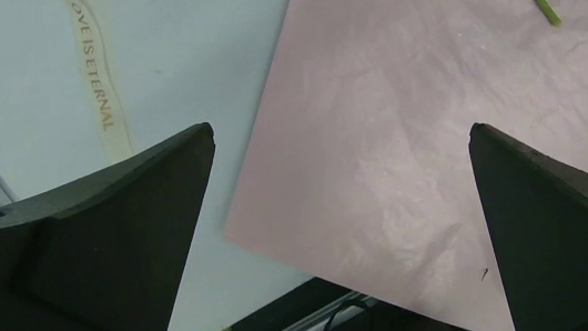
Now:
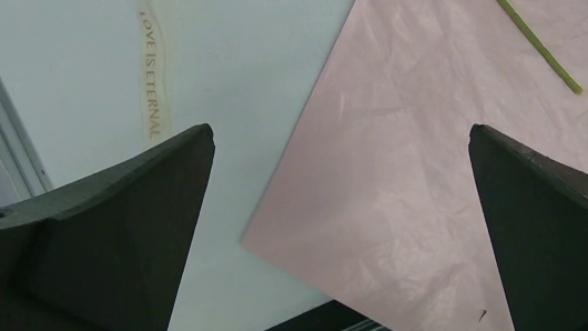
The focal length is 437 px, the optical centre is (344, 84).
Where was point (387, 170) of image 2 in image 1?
[365, 137]
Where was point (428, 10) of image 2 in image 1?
out of view
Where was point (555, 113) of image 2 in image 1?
[542, 51]
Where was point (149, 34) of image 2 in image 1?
[81, 19]
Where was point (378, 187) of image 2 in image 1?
[358, 157]
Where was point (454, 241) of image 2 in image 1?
[446, 203]
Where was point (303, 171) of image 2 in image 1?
[274, 151]
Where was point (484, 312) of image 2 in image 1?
[486, 271]
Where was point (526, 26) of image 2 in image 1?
out of view
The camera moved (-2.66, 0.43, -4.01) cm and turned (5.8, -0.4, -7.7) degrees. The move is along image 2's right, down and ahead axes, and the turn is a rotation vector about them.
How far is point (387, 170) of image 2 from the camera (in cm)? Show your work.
Match in image 1: (365, 137)
Lens distortion: small
Corrected for the turn = (365, 137) rotated by (-5.8, 0.4, 7.7) degrees = (358, 185)
Parallax in x = 358 - 387 = -29 px
Pixels from centre = 358 - 344 = 14 px
Depth = (focal length * move right - pixels from centre * move ahead) / parallax = (437 * (-2.66) - 14 * (-4.01)) / (-29) = (-1162.42 - (-56.14)) / (-29) = -1106.28 / (-29) = 38.1 cm
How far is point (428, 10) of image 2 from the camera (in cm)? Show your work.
Match in image 1: out of view, so can't triangulate
Depth ~ 37.2 cm
